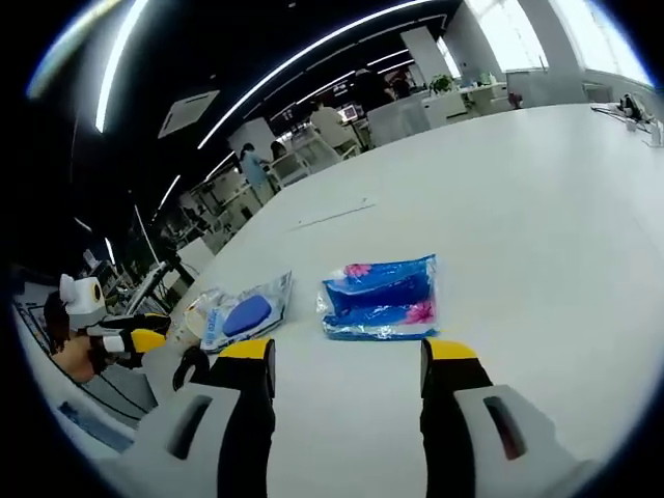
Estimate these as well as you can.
**Estimate the camera's range to pixel column 279, row 80. No need to be exact. Reply in plain English.**
Pixel column 279, row 80 lies at roughly 4.1 meters from the camera.

**How much more remote from the camera is pixel column 229, row 113 than pixel column 315, row 405? No need to be exact. Reply in plain English.**
The distance from the camera to pixel column 229, row 113 exceeds that to pixel column 315, row 405 by 3.5 meters.

**Which of these is closer to the viewer: pixel column 479, row 299 or pixel column 234, row 221? Reply in plain English.**
Of pixel column 479, row 299 and pixel column 234, row 221, the shallower in depth is pixel column 479, row 299.

**Pixel column 424, row 64 and pixel column 172, row 277: which of them is farther from the lens? Reply in plain English.**
Looking at pixel column 424, row 64 and pixel column 172, row 277, the one further back is pixel column 424, row 64.

**Let me check the distance from pixel column 229, row 113 to pixel column 315, row 405. No need to be exact. Reply in plain English.**
Going straight from pixel column 229, row 113 to pixel column 315, row 405 covers 5.2 meters.

**How far from pixel column 279, row 80 is pixel column 424, row 64? No need to be exact. Reply in plain English.**
Pixel column 279, row 80 lies at a distance from pixel column 424, row 64 of about 3.6 meters.

